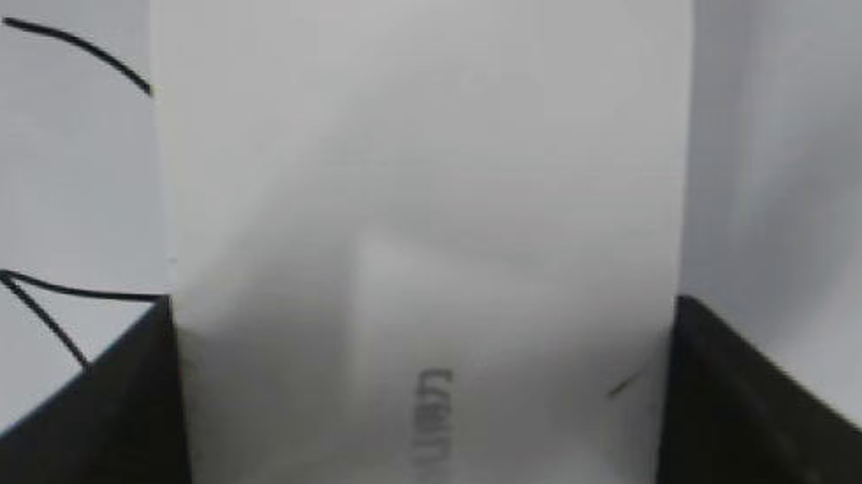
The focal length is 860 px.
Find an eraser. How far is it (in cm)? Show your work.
Location: (421, 164)
Opposite edges: (173, 255), (679, 255)
Size in the image = 679 − 173 = 506 px
Actual size ≈ 5.8 cm
Distance = focal length × actual size / size in the image = 860 × 5.8 / 506 = 9.9 cm
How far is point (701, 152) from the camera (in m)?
0.13
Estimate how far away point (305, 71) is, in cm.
9.4
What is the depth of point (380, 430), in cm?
10.2
